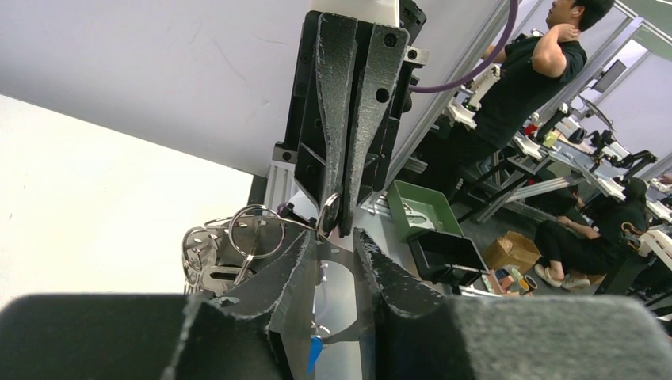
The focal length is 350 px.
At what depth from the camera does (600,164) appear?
260.6 cm

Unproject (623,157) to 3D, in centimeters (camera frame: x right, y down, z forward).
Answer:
(217.9, -27.4, 261.3)

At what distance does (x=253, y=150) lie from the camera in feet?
2.796

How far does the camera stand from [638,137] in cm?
328.8

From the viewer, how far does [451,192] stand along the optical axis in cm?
212.0

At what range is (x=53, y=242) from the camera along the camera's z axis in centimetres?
52.0

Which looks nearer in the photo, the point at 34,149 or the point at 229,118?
the point at 34,149

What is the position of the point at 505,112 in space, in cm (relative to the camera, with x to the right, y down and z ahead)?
(86.7, -42.2, 178.7)

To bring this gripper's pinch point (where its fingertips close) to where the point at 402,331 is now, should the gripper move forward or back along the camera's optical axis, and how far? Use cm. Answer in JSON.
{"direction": "back", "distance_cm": 10.2}

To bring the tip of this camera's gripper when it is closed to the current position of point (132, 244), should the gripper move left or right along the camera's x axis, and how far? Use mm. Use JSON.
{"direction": "left", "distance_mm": 348}

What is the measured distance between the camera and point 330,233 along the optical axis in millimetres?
169

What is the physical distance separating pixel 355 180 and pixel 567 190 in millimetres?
3452

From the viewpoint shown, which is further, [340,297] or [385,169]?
[340,297]

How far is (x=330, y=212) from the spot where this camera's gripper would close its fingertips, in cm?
1.5

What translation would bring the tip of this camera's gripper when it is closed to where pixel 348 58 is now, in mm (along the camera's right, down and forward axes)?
(6, -91, 37)

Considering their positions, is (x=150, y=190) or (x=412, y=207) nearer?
(x=150, y=190)

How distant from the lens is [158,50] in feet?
2.273

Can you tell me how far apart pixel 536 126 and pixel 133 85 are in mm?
2348

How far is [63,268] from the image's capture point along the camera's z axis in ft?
1.642

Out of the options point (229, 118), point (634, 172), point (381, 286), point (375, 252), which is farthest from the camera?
point (634, 172)

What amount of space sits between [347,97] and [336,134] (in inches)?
0.96

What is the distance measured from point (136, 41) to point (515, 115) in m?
1.706

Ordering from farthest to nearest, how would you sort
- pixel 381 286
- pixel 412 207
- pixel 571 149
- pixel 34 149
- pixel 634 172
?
pixel 571 149 → pixel 634 172 → pixel 412 207 → pixel 34 149 → pixel 381 286

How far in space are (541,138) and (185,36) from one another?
2252 mm

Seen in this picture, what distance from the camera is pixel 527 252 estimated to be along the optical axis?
245.8cm

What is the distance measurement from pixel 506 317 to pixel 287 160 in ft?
0.682

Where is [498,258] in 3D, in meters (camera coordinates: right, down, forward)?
(1.132, 0.465, 2.451)
